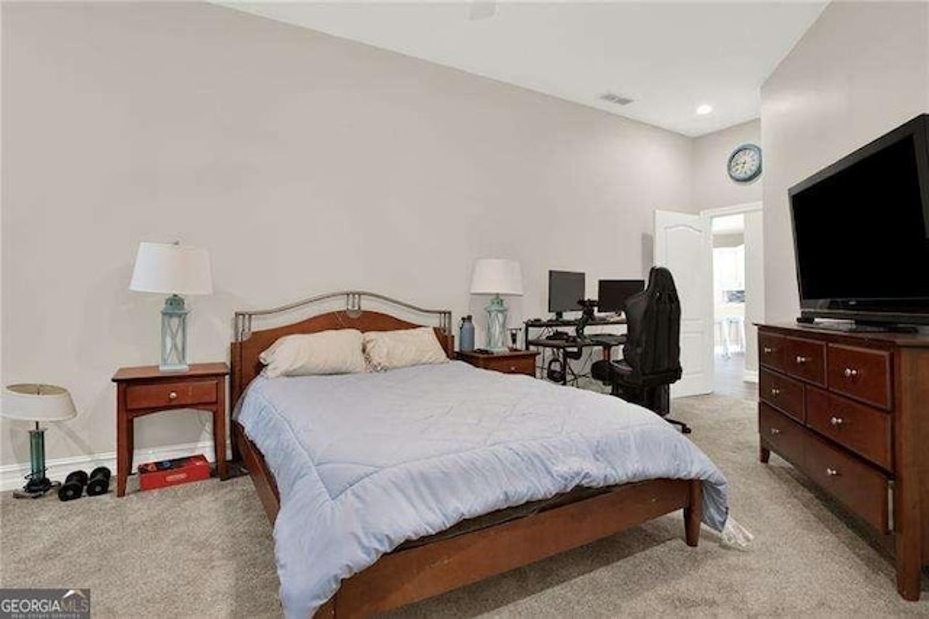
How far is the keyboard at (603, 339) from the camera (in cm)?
426.0
